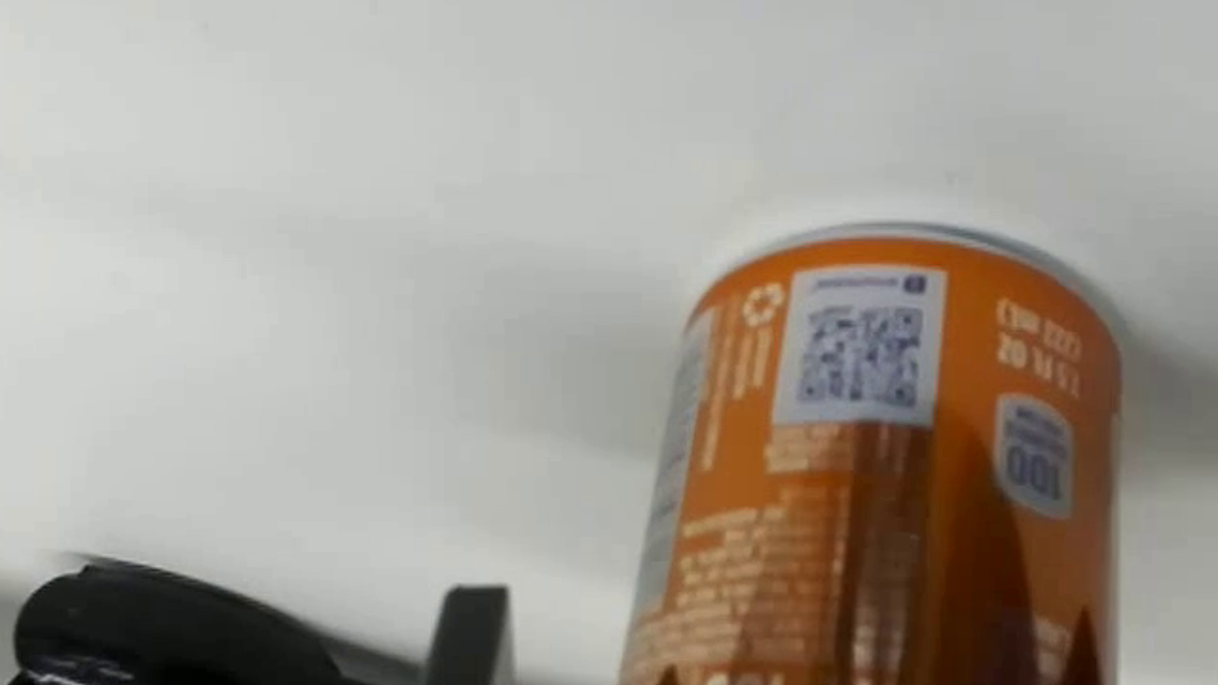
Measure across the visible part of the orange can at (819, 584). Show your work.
Actual span: about 5.4 cm
Edges: (639, 577), (1113, 598)
Apparent span = sqrt((1113 - 639)^2 + (598 - 577)^2) = 474 px
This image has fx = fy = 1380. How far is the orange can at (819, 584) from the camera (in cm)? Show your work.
Depth = focal length * actual span / apparent span = 1380 * 5.4 / 474 = 15.7 cm
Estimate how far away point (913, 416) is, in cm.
15.3
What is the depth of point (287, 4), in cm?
15.1
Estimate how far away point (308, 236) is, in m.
0.189
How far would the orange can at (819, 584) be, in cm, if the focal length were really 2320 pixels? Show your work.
Depth = focal length * actual span / apparent span = 2320 * 5.4 / 474 = 26.4 cm
